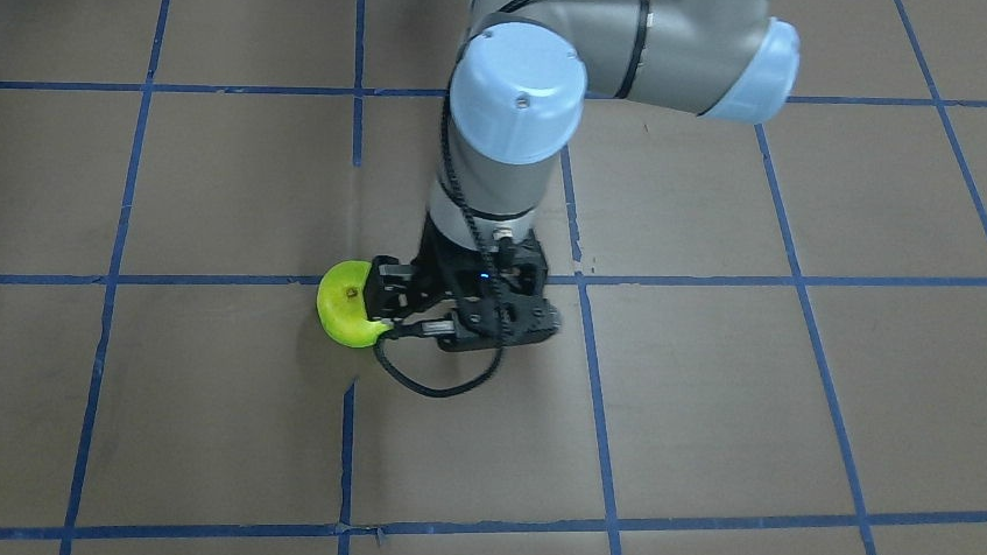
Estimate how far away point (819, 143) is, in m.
0.96
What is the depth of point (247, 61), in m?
0.99
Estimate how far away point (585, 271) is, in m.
0.87
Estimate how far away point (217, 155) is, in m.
0.92
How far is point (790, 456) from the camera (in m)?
0.79
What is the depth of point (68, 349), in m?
0.80
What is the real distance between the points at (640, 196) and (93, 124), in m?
0.63
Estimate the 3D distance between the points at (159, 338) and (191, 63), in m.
0.34
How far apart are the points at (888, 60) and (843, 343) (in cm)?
40.4
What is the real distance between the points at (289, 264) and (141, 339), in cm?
16.3
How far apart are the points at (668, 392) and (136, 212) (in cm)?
58.6
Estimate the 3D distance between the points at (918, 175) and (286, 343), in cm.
74.8
